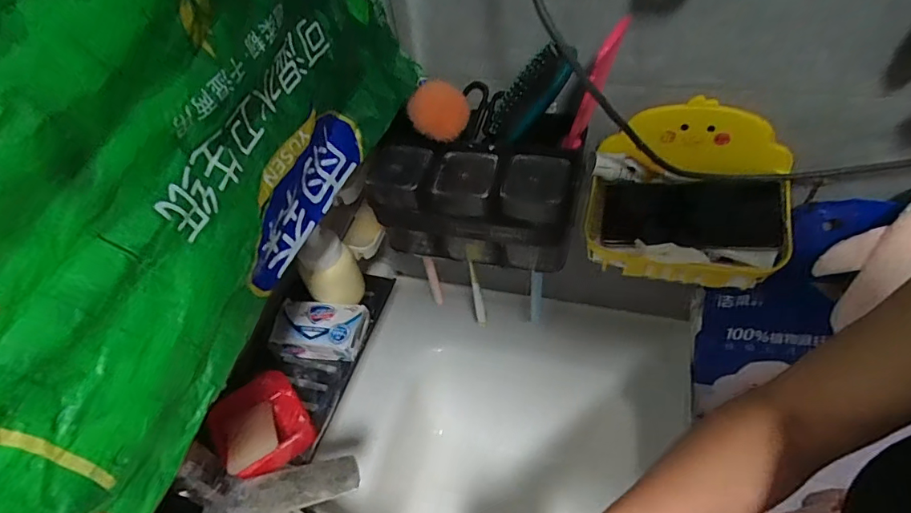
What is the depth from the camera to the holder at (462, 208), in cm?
53.4
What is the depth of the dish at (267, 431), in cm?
49.5
